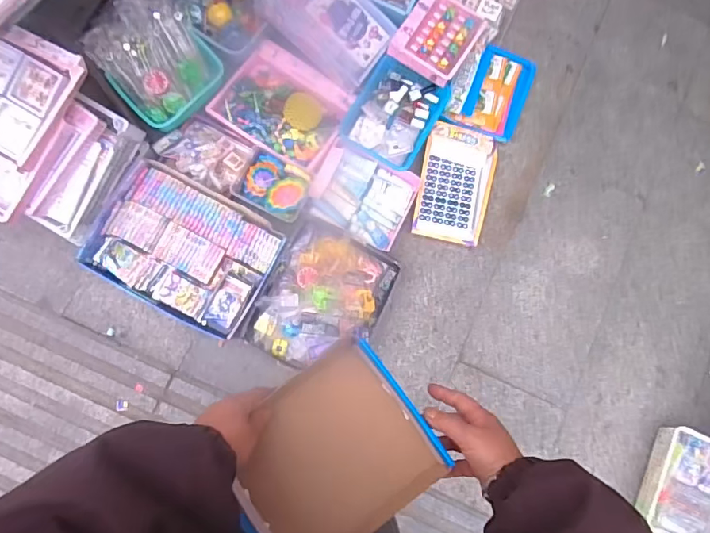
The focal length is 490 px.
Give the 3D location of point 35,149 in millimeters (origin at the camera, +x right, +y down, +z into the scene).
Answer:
(-592, -217, 913)

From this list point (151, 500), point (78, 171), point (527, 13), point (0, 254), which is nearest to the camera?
point (151, 500)

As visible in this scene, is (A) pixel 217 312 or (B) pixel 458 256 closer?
(A) pixel 217 312

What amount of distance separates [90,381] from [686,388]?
141.5 centimetres

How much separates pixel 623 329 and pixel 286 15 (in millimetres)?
1103

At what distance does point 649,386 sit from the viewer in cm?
121.0

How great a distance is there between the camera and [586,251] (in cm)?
124.8

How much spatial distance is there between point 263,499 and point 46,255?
0.87m

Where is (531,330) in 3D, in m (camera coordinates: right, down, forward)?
(0.436, 0.158, 1.219)

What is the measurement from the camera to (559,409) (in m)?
1.19

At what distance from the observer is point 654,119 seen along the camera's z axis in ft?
4.33

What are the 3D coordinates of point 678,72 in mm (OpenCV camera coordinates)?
(882, -529, 1342)

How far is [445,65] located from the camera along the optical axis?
3.895 ft

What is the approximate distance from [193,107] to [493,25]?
0.80m

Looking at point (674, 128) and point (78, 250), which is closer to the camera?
point (78, 250)

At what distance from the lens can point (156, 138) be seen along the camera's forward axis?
1139 millimetres

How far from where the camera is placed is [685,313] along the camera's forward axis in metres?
1.24

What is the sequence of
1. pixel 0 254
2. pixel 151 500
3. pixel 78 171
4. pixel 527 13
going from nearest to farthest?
1. pixel 151 500
2. pixel 78 171
3. pixel 0 254
4. pixel 527 13

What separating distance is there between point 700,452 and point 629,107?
34.58 inches

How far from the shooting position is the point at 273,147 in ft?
3.88

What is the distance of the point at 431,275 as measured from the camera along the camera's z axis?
121.5cm

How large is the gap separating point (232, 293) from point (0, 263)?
0.54 metres

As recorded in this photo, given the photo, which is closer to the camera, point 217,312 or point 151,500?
point 151,500
